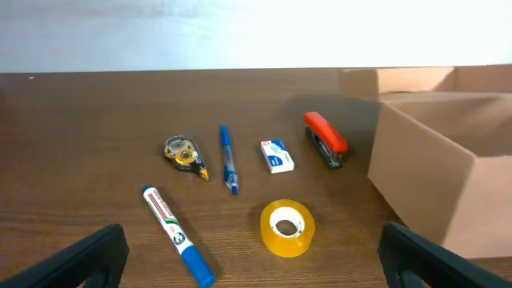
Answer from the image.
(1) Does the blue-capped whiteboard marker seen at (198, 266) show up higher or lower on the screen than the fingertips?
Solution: In the picture, the blue-capped whiteboard marker seen at (198, 266) appears lower than the fingertips.
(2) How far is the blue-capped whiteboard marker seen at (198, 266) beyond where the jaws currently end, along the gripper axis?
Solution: Counting only the direction the gripper points, the blue-capped whiteboard marker seen at (198, 266) is ahead of the jaw tips by 87 millimetres.
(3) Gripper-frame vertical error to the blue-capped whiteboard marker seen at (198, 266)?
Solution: The up/down move of the end effector in its own frame that lines it up with the blue-capped whiteboard marker seen at (198, 266) is 126 millimetres down.
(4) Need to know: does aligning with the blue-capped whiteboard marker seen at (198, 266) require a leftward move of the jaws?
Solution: Yep.
